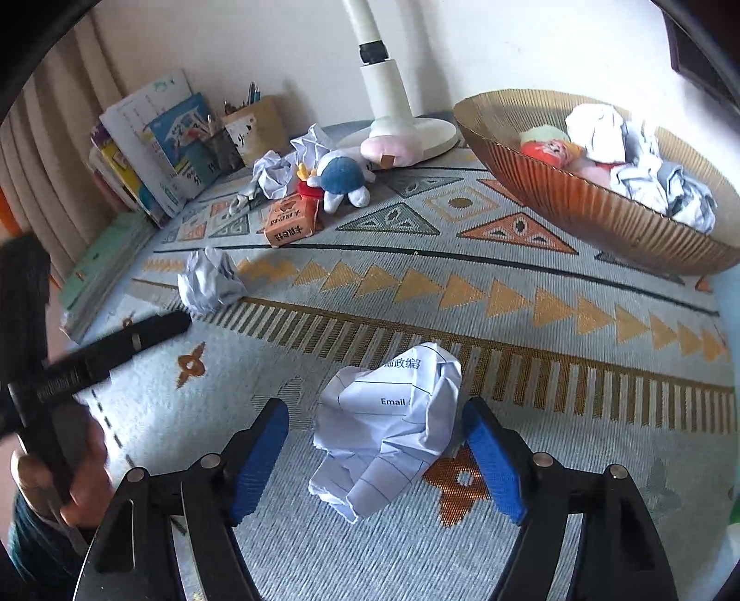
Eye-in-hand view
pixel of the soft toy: [551, 144]
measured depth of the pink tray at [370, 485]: not in the image
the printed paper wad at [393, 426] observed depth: 9.4 centimeters
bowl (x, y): [578, 199]
